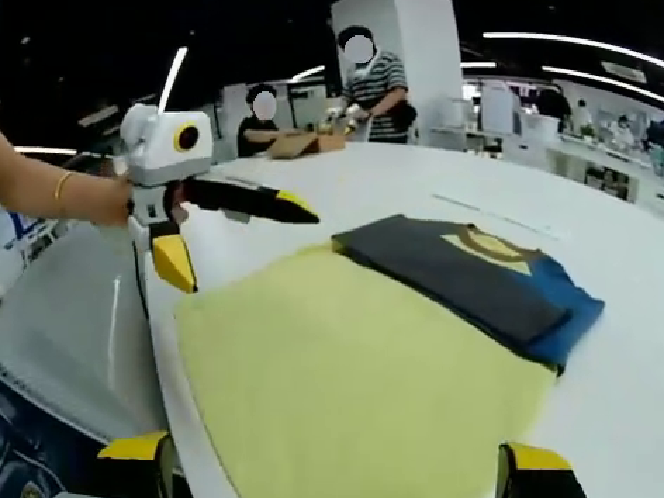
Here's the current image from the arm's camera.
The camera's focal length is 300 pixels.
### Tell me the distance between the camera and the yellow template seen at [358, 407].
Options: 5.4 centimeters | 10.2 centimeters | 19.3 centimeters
19.3 centimeters

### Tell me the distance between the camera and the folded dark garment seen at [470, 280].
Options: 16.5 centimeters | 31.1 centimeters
31.1 centimeters

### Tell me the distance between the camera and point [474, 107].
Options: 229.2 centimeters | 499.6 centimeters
229.2 centimeters

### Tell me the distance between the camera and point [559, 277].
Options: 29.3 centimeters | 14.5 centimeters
29.3 centimeters

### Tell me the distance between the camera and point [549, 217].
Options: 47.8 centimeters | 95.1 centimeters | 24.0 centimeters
47.8 centimeters

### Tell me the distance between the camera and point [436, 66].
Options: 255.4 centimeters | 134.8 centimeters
255.4 centimeters

